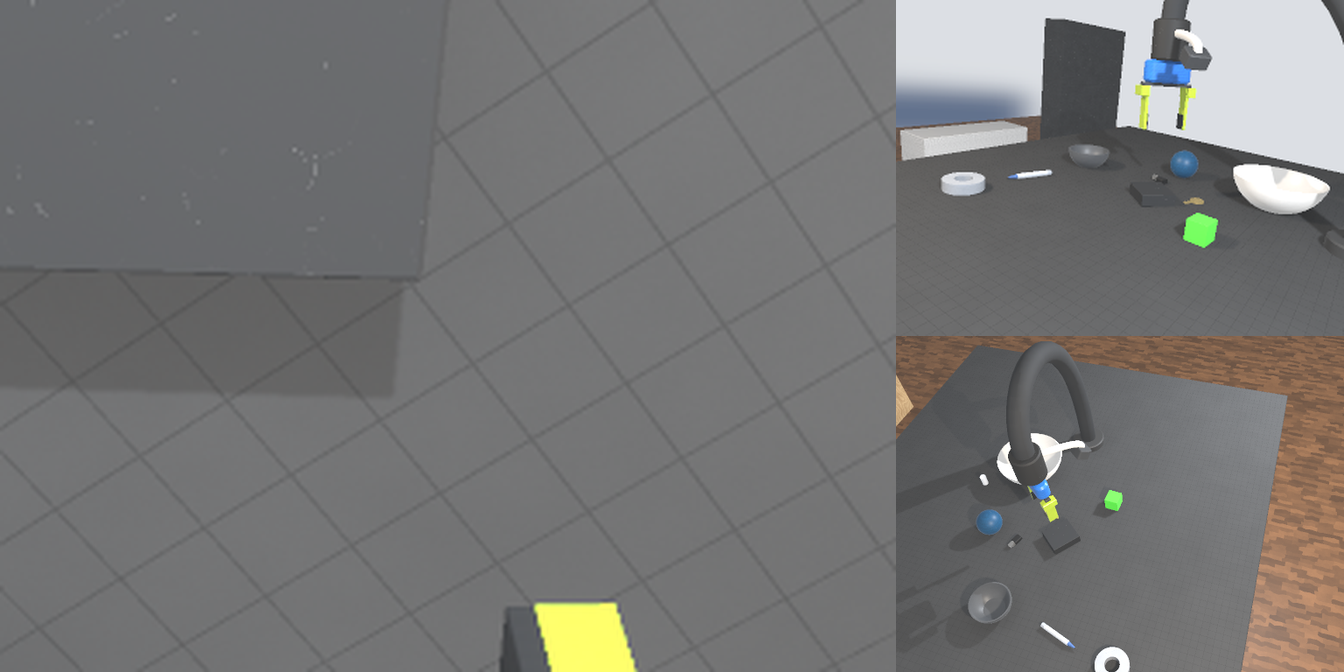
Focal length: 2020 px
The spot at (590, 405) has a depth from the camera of 11.7 inches.
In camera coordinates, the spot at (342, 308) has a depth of 11.3 inches.
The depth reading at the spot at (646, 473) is 12.0 inches.
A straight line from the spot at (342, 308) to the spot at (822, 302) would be 2.6 inches long.
